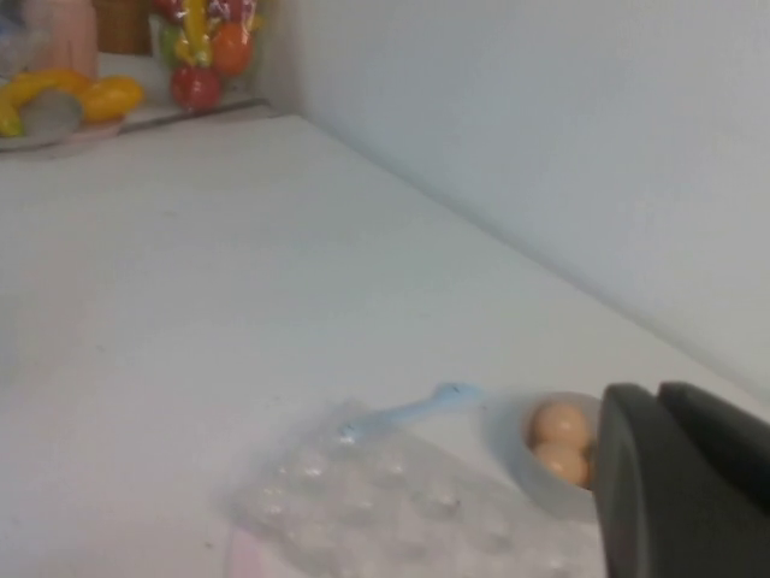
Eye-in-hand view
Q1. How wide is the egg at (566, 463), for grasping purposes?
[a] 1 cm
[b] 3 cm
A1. b

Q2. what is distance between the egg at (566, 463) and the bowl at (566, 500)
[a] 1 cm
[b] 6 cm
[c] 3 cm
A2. c

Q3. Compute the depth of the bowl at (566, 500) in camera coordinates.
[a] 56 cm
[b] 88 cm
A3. a

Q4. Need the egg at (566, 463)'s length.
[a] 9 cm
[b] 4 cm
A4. b

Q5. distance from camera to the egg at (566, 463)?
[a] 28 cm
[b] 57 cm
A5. b

